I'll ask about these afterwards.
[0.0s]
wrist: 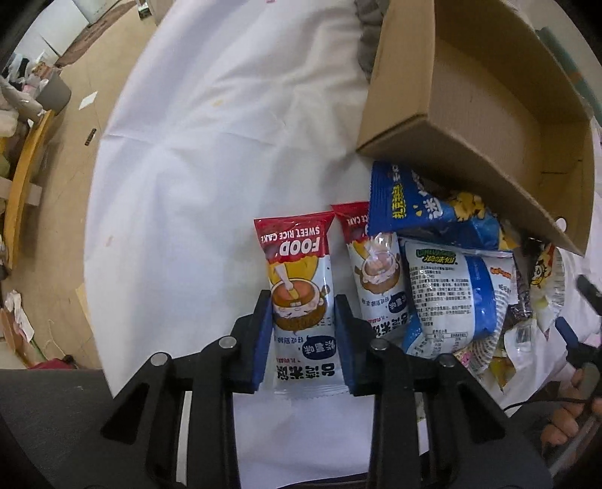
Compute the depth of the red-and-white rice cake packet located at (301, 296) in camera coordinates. 11.1 centimetres
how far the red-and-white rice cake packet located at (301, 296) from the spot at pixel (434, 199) 8.9 centimetres
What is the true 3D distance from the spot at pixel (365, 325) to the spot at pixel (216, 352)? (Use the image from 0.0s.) 5.9 centimetres
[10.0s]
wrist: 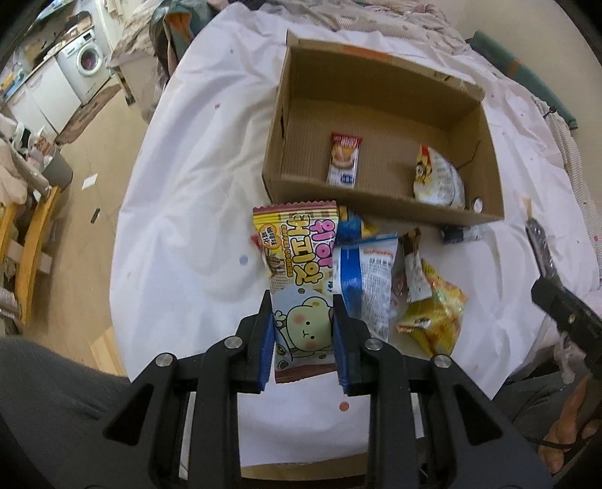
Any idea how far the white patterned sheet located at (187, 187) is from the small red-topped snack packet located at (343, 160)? 21.1 centimetres
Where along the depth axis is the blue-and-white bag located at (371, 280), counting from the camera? 18.5 centimetres
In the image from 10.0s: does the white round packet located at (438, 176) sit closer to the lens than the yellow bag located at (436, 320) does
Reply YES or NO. NO
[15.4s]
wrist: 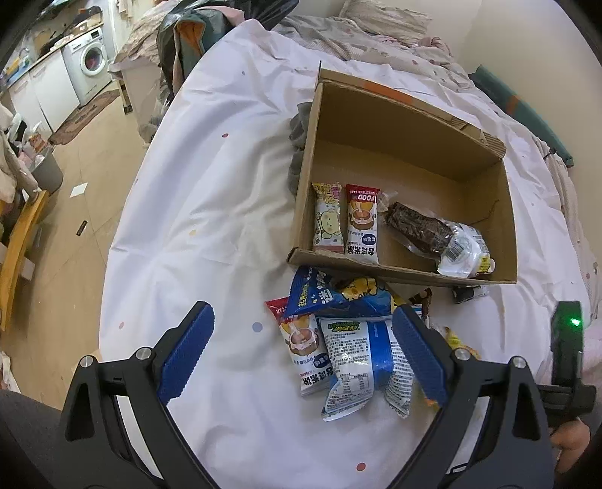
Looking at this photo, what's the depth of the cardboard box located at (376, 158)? 30.4 centimetres
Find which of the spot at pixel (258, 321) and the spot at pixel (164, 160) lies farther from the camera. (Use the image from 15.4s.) the spot at pixel (164, 160)
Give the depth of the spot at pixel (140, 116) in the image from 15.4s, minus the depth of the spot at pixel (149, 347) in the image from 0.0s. 39.8 centimetres
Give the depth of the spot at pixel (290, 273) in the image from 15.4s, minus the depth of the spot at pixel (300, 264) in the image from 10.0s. 15.3 centimetres
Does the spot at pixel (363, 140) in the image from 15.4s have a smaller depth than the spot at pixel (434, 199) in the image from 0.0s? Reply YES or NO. NO
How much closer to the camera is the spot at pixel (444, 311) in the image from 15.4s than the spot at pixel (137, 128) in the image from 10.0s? 75.2 centimetres
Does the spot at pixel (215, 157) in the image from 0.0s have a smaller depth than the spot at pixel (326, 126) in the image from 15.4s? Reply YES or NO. YES
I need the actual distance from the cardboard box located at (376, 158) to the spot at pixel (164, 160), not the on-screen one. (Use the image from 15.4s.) 30.1 centimetres
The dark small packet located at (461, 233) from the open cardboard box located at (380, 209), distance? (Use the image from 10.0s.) 14.3 centimetres
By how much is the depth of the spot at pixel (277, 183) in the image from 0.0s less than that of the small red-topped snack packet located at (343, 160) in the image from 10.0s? 13.1 centimetres
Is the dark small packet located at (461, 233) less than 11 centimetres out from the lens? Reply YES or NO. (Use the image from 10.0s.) NO
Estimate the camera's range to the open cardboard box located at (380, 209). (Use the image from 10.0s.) 23.4 centimetres
